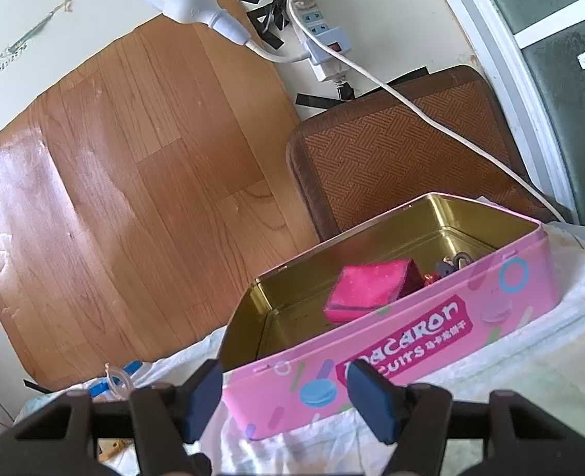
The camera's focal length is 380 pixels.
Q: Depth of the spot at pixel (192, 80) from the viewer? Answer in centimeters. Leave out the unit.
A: 56.3
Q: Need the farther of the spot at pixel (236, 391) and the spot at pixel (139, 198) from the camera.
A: spot at pixel (139, 198)
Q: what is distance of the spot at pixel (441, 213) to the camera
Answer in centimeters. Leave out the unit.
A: 53.2
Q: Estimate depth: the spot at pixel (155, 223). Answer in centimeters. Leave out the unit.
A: 60.1
